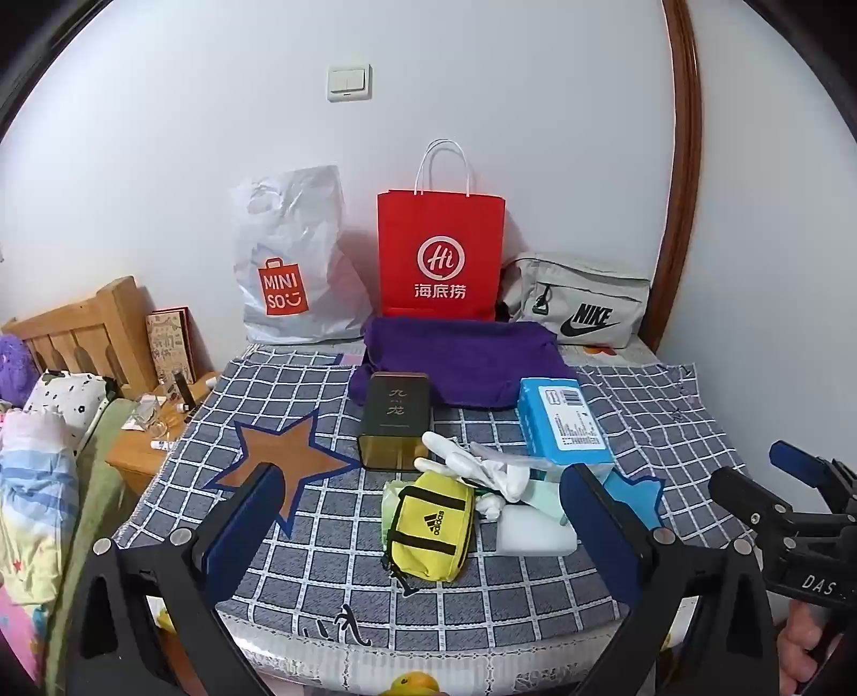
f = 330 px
<question>which direction does the grey checked cloth at (670, 429) have to move sideways to be centered in the pic?</question>
<answer>Left.</answer>
<question>Express, in the camera's frame, the shift needed to bring the purple towel at (461, 364) to the location of the grey Nike bag at (579, 300): left/right, up/down, forward/back. In millimetres, please.</question>
<answer>Right: 248 mm; up: 131 mm; forward: 46 mm.</answer>
<question>Taking the white Miniso bag at (292, 268) as the fixed target, in which direction, right or left, must the grey checked cloth at (670, 429) travel within the frame?</question>
<answer>Left.</answer>
<question>Is the dark upright box at (394, 423) narrow enough for the fingers, given they open to 180 mm?</question>
<answer>Yes.</answer>
<question>The red paper bag at (442, 257) stays where it is. Does the grey Nike bag at (579, 300) need to be moved left or right to reach it?</question>
<answer>Left.</answer>
<question>Can you tell whether the dark upright box at (394, 423) is farther from the camera or closer to it than the red paper bag at (442, 257)?</question>
<answer>Closer.</answer>
<question>Picture-wise, does getting the purple towel at (461, 364) to the red paper bag at (442, 257) require moving it down or up?</question>
<answer>Up.</answer>
<question>Which way along the image's horizontal axis does the grey Nike bag at (579, 300) need to go to meet the dark upright box at (394, 423)? Reply with left or right.</question>
<answer>Left.</answer>
